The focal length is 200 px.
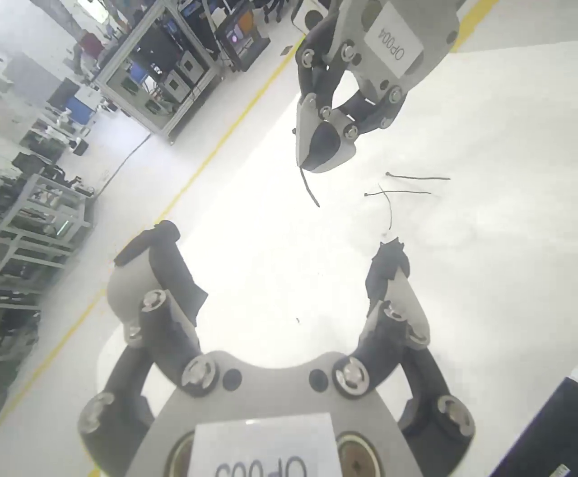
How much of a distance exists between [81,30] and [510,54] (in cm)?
369.4

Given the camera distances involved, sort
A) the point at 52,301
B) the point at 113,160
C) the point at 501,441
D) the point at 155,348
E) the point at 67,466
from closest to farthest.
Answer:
the point at 155,348, the point at 501,441, the point at 67,466, the point at 52,301, the point at 113,160

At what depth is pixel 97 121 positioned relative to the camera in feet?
14.587

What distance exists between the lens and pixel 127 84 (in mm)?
2403

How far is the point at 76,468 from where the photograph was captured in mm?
1374

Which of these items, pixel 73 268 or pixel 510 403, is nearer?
pixel 510 403

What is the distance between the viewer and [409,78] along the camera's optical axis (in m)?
0.130

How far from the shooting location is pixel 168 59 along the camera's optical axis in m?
2.534

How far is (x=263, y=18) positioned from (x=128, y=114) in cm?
214.1

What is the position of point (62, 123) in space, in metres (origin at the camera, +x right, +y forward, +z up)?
(-4.331, 4.038, 2.284)

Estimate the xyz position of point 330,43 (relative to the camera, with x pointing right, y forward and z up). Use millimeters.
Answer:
(32, 122, 118)

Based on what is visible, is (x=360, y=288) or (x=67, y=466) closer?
(x=360, y=288)

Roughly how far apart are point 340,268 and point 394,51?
0.242 meters

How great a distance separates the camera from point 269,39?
247.5 centimetres

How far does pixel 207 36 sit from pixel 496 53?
10.867 ft

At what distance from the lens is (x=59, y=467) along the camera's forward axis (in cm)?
144.5

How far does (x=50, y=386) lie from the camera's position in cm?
190.2
